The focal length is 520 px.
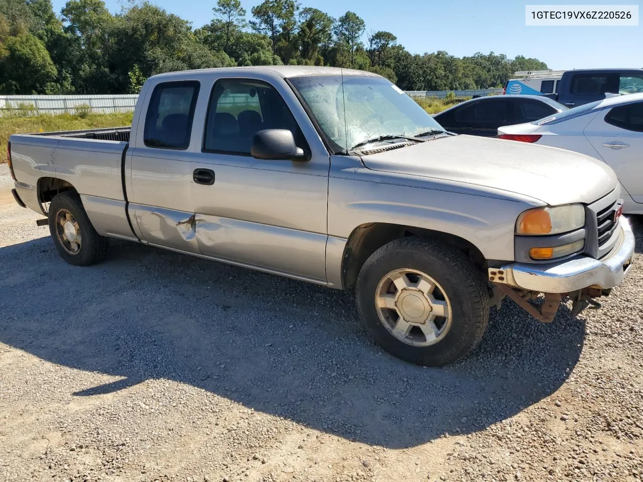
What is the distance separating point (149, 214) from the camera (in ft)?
15.3

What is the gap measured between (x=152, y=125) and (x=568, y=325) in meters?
3.83

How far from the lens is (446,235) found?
3.37 m

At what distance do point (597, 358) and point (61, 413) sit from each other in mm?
3454

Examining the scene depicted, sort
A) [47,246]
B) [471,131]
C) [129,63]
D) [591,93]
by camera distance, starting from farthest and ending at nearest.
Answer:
[129,63]
[591,93]
[471,131]
[47,246]

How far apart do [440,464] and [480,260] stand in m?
1.35

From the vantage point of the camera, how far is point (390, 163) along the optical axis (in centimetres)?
345

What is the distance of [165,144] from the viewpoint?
451 centimetres

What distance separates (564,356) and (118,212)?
398 centimetres

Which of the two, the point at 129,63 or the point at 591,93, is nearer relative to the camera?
the point at 591,93

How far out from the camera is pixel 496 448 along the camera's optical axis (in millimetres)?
2717

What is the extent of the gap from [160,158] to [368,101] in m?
1.82

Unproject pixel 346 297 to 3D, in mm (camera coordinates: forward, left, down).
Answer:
(4621, -220, 499)

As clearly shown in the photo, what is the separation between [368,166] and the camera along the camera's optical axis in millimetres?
3461

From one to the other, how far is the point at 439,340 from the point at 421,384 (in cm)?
30

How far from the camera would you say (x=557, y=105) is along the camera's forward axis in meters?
9.22

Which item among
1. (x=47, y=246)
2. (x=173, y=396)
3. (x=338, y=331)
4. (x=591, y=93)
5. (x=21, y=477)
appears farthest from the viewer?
(x=591, y=93)

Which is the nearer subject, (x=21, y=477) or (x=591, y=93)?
(x=21, y=477)

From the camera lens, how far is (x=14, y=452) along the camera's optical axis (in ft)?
9.23

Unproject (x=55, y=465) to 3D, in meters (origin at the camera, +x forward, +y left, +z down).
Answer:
(2.71, 1.38, 1.16)

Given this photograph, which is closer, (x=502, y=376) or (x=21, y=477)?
(x=21, y=477)

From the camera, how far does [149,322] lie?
168 inches

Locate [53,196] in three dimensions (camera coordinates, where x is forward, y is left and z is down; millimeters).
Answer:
(5863, 3004, -504)
